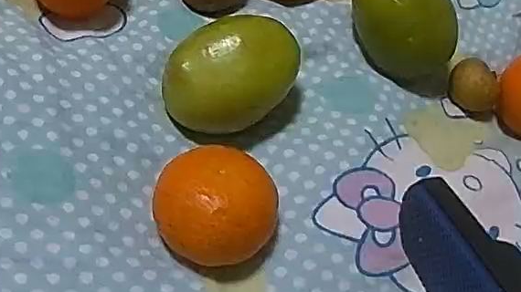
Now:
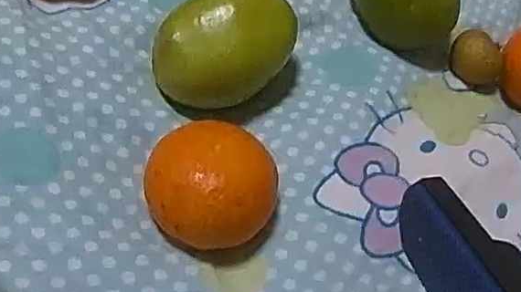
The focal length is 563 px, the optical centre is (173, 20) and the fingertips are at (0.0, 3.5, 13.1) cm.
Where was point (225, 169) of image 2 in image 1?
[229, 192]
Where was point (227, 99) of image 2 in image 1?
[232, 126]
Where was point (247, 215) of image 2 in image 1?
[248, 235]
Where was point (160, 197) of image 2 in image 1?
[168, 217]
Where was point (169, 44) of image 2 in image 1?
[178, 72]
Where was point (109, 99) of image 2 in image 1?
[121, 124]
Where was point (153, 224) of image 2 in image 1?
[160, 242]
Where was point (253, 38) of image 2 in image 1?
[258, 67]
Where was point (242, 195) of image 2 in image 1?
[244, 216]
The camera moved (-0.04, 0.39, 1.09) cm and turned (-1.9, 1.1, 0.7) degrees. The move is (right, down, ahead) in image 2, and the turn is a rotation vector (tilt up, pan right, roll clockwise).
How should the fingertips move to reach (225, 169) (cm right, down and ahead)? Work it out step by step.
Same point in image 1: (229, 192)
Lens distortion: small
With the camera's turn undone = (229, 192) rotated by (1.9, -1.1, -0.7) degrees = (220, 171)
Shift in x = 220 - 225 = -5 px, too small to triangulate
Depth by eye ≈ 14.6 cm
Right of the camera = (x - centre x) * depth / focal length = (225 - 173) * 14.6 / 563 = 1.3 cm
Down from the camera = (y - centre y) * depth / focal length = (169 - 20) * 14.6 / 563 = 3.9 cm
From the fingertips = (right, down, depth) - fingertips = (1.3, 3.9, 14.6) - (0.0, 3.5, 13.1) = (1.3, 0.4, 1.5) cm
If I closed now, would that point be between the fingertips? maybe
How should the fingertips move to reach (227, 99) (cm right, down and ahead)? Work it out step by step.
Same point in image 1: (232, 126)
Lens distortion: small
With the camera's turn undone = (232, 126) rotated by (1.9, -1.1, -0.7) degrees = (222, 106)
Shift in y = 106 - 99 = 7 px, too small to triangulate
Depth by eye ≈ 17.9 cm
Right of the camera = (x - centre x) * depth / focal length = (227 - 173) * 17.9 / 563 = 1.7 cm
Down from the camera = (y - centre y) * depth / focal length = (99 - 20) * 17.9 / 563 = 2.5 cm
From the fingertips = (right, down, depth) - fingertips = (1.7, 2.5, 17.9) - (0.0, 3.5, 13.1) = (1.7, -1.0, 4.8) cm
If I closed now, would that point be between the fingertips? no
